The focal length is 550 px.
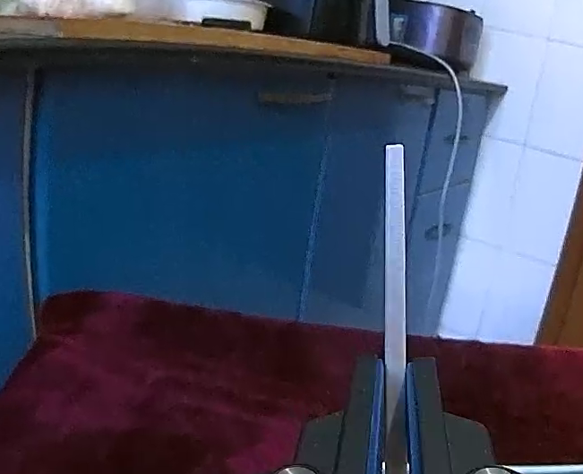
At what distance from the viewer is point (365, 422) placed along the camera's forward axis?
0.095 metres

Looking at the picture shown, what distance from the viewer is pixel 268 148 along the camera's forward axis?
713 millimetres

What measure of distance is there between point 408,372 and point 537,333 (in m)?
1.492

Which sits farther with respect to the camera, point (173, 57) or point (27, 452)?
point (173, 57)

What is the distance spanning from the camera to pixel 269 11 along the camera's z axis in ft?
3.439

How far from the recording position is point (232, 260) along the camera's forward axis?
0.727m

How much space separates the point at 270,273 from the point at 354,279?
0.277 meters

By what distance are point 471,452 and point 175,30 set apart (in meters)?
0.510

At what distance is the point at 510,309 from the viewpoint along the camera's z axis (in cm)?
148.0

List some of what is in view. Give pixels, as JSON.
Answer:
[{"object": "slim white stick", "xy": [395, 261]}]

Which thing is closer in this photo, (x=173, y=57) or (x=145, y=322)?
(x=145, y=322)

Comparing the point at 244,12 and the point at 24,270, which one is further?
the point at 244,12

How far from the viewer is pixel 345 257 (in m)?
0.985

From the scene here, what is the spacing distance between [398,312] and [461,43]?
1.265m

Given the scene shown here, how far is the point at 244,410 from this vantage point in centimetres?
31.7

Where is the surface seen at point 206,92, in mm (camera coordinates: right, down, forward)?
(-97, -157, 593)

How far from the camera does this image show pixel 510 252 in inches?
57.06

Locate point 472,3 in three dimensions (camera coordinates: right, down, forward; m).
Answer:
(0.478, -0.649, 1.367)
